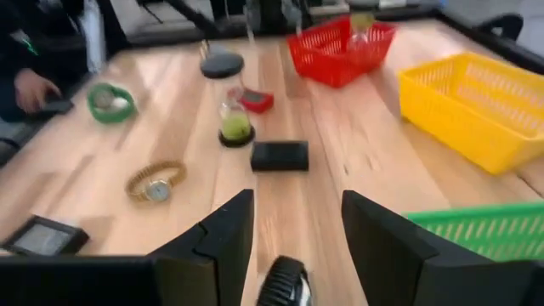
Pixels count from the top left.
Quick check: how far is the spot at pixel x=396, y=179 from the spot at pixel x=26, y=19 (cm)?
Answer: approx. 84.4 centimetres
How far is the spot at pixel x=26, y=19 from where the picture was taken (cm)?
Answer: approx. 63.2 centimetres
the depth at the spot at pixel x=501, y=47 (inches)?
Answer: approx. 17.9 inches
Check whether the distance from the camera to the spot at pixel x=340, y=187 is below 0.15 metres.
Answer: no
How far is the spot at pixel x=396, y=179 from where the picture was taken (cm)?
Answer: approx. 27.4 centimetres
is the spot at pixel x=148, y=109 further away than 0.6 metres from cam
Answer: no
